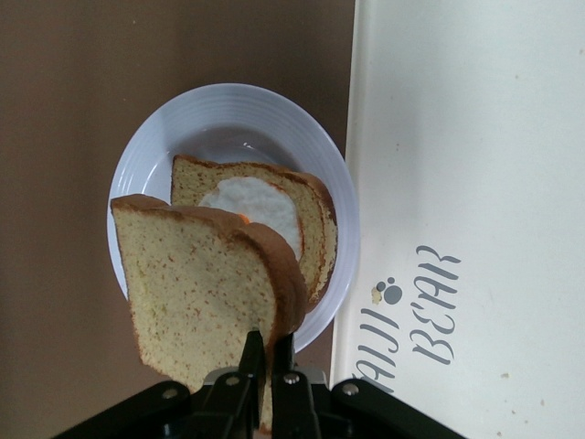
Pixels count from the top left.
Q: Estimate the distance between the camera and the egg slice seen at (x=265, y=215). [centimeters]
A: 24.5
Q: How much distance separates the camera from the plate seen at (x=150, y=155) in centimeters?
A: 29.5
Q: what depth is the spot at (x=402, y=242) at
[centimeters]
A: 26.0
Q: What's the additional depth of the spot at (x=106, y=136) compared with the spot at (x=157, y=117) in centimeters?
A: 6.5
Q: Compare the depth of the spot at (x=55, y=334) and the spot at (x=204, y=275); which is closer to the camera?
A: spot at (x=204, y=275)
